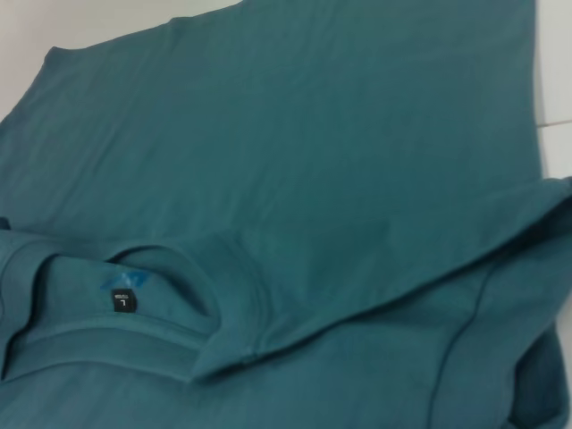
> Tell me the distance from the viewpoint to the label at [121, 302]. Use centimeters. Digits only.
34.1
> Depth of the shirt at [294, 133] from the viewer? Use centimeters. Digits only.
39.4
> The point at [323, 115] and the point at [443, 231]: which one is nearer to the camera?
point at [443, 231]
